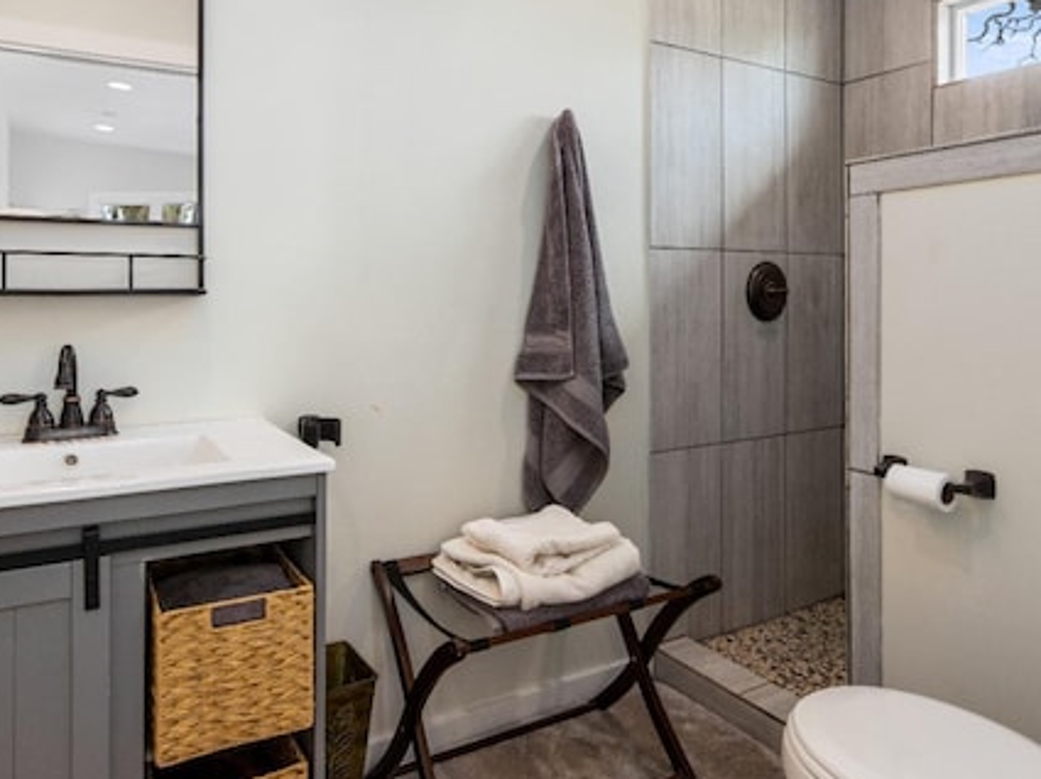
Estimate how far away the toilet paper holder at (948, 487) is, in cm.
165.8
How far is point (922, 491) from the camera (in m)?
1.693
